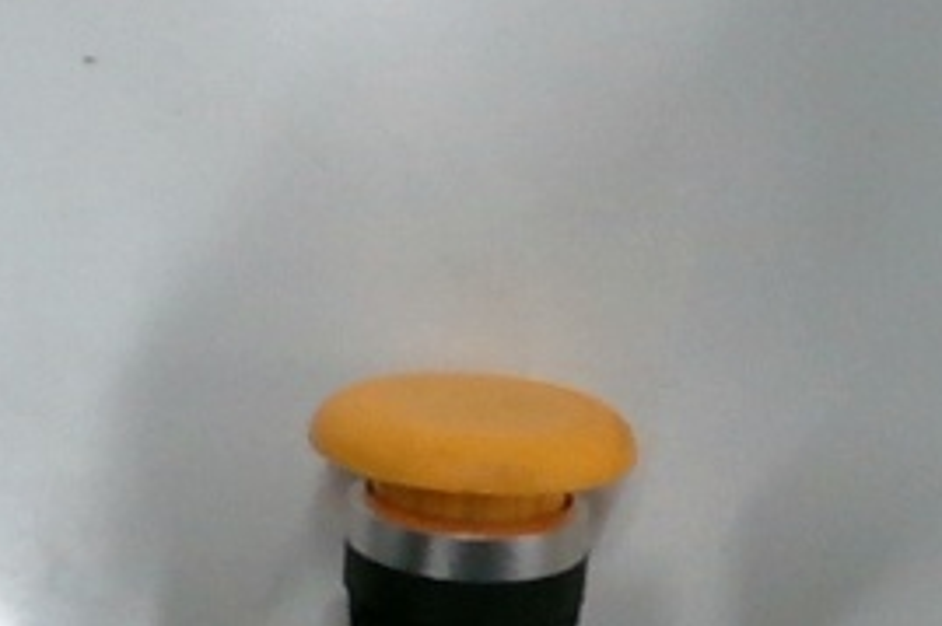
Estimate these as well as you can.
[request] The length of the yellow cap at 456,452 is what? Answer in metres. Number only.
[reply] 0.041
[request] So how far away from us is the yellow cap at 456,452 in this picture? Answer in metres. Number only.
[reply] 0.168
